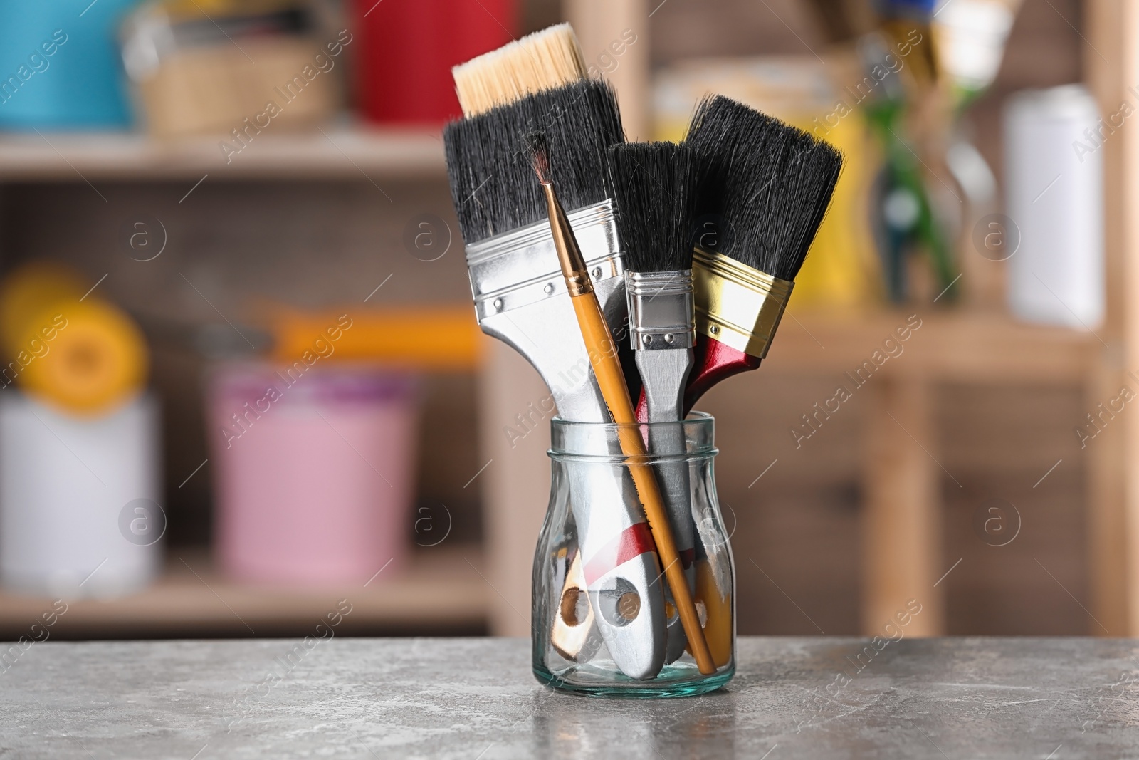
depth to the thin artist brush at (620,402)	63.0 centimetres
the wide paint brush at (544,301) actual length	22.1 centimetres
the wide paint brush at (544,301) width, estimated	5.1 centimetres
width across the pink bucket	13.6 centimetres
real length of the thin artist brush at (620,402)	18.9 centimetres
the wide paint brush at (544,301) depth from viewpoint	63.7 centimetres
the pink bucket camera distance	119.1 centimetres
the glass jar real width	6.8 centimetres
